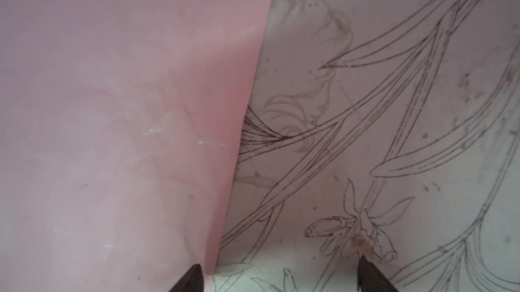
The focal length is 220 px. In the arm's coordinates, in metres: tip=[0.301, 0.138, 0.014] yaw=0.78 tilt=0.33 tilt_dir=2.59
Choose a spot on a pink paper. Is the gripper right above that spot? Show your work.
Pink paper: pixel (116, 51)
Going straight down, the gripper lands at: (279, 268)
Gap right in the picture ≈ -0.064 m
Gap up in the picture ≈ 0.087 m
Picture right, in the arm's axes = (cos(yaw), sin(yaw)) = (cos(0.78), sin(0.78)) = (0.711, 0.703)
Picture up, in the arm's axes = (-sin(yaw), cos(yaw)) = (-0.703, 0.711)
Move = gap right × picture right + gap up × picture up = -0.064 × (0.711, 0.703) + 0.087 × (-0.703, 0.711) = (-0.107, 0.017) m
Goal = tip + move = (0.301, 0.138) + (-0.107, 0.017) = (0.194, 0.155) m
Distance to move = √((-0.107)² + 0.017²) = 0.108 m
Lined up (within 0.02 m)? 0.108 ≥ 0.02, so no
